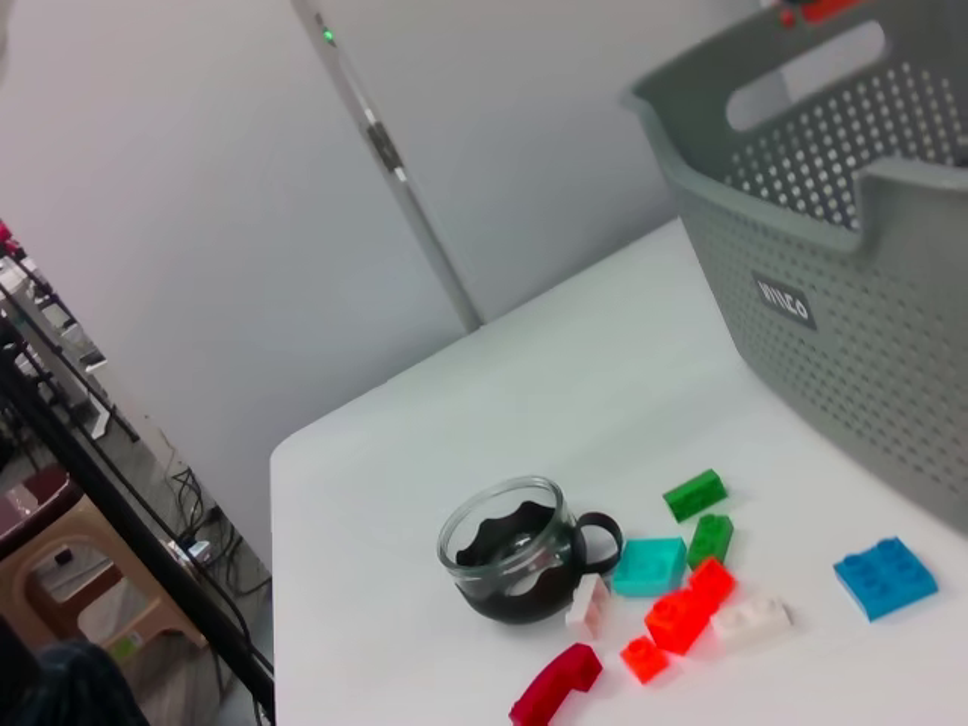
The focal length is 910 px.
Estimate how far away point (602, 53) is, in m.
0.813
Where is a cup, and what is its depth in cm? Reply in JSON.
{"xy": [519, 515], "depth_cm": 50.9}
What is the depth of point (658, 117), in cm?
49.6
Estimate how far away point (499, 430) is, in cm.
66.9
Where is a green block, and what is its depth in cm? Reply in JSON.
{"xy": [701, 492], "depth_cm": 49.1}
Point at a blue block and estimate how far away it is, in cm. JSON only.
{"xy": [885, 578], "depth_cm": 39.2}
